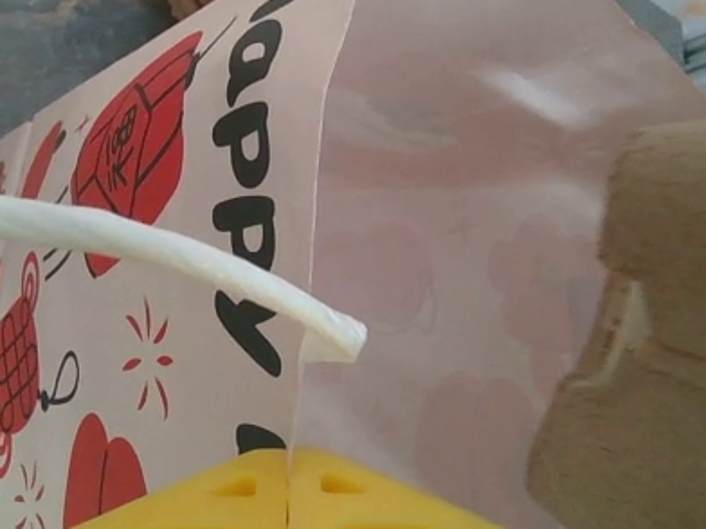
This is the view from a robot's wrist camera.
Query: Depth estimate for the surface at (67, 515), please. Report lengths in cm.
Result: 14.2 cm
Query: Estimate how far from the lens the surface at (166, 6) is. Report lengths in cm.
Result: 41.5 cm
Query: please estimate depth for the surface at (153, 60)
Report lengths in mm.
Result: 149 mm
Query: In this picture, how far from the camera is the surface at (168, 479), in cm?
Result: 11.5 cm
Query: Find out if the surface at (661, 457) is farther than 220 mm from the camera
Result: no
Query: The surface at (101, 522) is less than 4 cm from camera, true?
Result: no
